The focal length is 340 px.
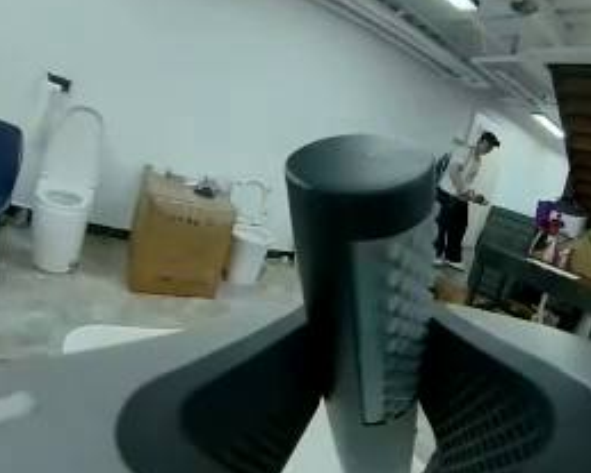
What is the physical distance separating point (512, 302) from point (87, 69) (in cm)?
388.1

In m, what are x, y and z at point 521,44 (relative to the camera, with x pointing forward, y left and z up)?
(2.626, -2.271, 1.882)

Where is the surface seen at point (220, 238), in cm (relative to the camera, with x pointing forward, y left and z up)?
(239.0, 50.3, -2.2)

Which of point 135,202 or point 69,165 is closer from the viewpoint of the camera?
point 69,165

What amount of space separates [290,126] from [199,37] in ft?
3.788

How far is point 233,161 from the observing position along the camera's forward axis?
310.3 cm

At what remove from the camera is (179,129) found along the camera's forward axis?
280.3 cm

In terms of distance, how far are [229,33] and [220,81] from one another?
42.4 cm

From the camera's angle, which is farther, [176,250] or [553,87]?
[553,87]

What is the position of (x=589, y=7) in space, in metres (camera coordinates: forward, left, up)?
(1.645, -2.258, 1.681)

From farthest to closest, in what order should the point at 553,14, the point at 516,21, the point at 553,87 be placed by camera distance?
1. the point at 553,87
2. the point at 516,21
3. the point at 553,14

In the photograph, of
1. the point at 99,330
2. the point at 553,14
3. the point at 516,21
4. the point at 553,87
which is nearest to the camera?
the point at 99,330

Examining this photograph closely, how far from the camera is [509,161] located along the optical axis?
16.185 feet

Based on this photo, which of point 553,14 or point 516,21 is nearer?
point 553,14

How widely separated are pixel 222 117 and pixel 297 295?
1.649m

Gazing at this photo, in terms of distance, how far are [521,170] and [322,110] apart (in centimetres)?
419.2

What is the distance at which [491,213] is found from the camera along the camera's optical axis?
294.3 cm

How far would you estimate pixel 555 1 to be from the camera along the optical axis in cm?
177.5

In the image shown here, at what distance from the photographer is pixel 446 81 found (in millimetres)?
3784

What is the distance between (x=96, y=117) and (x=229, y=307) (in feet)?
5.361

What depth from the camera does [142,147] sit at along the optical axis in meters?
2.745

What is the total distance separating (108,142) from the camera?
2.626m

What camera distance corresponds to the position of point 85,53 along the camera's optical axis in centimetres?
228.7
